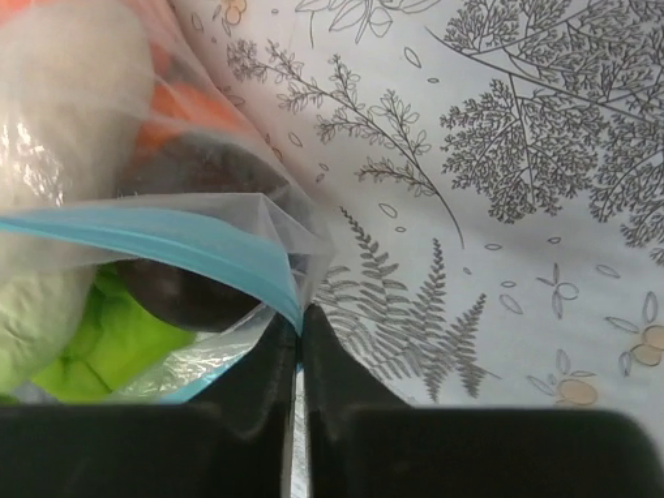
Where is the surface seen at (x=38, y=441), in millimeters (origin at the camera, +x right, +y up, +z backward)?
(-19, -13, -32)

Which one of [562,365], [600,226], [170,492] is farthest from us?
[562,365]

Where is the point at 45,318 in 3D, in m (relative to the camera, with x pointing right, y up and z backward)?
(-0.082, -0.020, -0.142)

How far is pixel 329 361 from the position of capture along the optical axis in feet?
0.329

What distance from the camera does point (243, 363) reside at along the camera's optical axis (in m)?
0.099

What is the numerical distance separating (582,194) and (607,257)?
0.023 m

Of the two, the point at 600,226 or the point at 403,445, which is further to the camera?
the point at 600,226

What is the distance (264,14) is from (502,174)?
0.381 feet

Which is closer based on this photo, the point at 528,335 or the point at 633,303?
the point at 633,303

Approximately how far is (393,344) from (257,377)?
0.493ft

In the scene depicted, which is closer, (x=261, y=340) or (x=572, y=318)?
(x=261, y=340)

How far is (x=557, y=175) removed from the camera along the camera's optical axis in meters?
0.174

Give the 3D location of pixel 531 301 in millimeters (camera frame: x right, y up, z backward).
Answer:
(74, -20, -194)

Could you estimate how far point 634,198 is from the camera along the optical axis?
6.49 inches

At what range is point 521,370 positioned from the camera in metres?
0.206

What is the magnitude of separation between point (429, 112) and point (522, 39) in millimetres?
38

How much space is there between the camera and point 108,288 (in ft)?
0.551

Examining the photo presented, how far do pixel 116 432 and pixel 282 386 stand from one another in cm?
5.8

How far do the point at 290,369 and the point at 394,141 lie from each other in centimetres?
12.4

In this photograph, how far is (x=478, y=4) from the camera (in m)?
0.169

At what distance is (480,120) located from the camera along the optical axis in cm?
18.1

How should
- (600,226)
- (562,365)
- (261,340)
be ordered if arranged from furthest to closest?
1. (562,365)
2. (600,226)
3. (261,340)

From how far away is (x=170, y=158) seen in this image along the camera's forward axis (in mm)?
170
